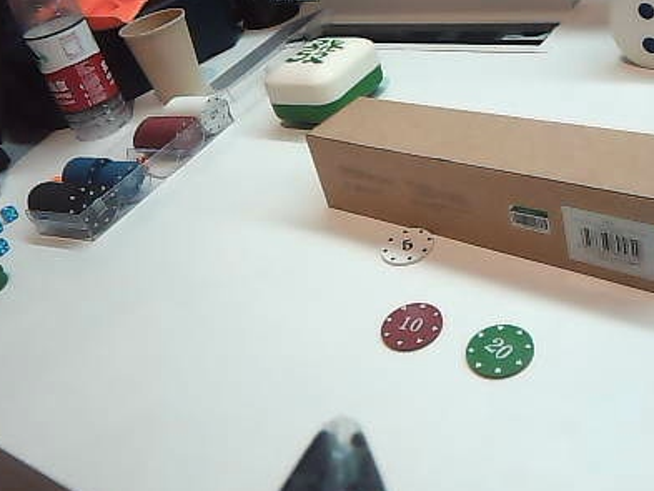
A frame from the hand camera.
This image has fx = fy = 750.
Operator: Compared with panning left, does panning the camera right carry less or more chance of the brown rectangular box near 621,207 blocking the middle of the view?
[1] more
[2] less
Robot: [1] more
Operator: Relative to the brown rectangular box near 621,207, is steering to the right a move toward or away from it?
[1] away from
[2] toward
Robot: [2] toward
